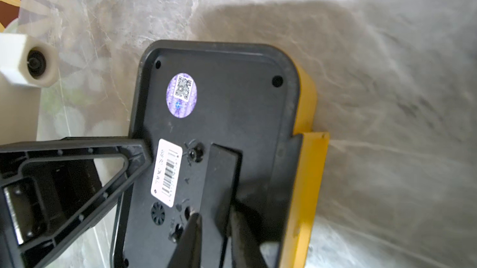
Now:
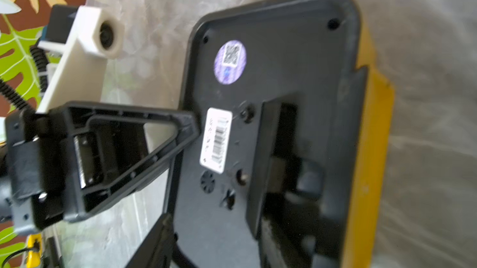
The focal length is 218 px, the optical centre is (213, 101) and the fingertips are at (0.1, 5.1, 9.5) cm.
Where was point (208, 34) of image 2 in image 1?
[160, 60]
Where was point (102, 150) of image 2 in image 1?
[41, 196]
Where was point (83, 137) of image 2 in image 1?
[16, 186]
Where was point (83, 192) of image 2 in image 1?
[21, 249]
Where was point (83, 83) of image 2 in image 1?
[12, 119]
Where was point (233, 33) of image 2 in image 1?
[184, 64]
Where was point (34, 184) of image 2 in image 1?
out of view
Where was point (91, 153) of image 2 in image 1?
[28, 202]
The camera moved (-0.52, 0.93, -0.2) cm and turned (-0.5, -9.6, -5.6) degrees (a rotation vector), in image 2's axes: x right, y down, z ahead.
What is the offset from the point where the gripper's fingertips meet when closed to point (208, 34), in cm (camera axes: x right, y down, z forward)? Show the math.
In image 1: (160, 60)
Lens distortion: small, but non-square pixels can throw off triangulation
Estimated depth ≈ 14.4 cm
Right of the camera ≈ -0.3 cm
Down from the camera ≈ -4.1 cm
Offset = (right, down, depth) − fingertips = (-0.3, -4.1, 14.4) − (0.1, 5.1, 9.5) = (-0.4, -9.2, 4.9) cm
Between the fingers? no
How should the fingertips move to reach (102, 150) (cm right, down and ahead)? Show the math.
In image 1: (41, 196)
Lens distortion: small, but non-square pixels can throw off triangulation
Estimated depth ≈ 13.5 cm
Right of the camera ≈ -6.9 cm
Down from the camera ≈ 2.8 cm
Offset = (right, down, depth) − fingertips = (-6.9, 2.8, 13.5) − (0.1, 5.1, 9.5) = (-7.0, -2.3, 4.0) cm
Between the fingers? no
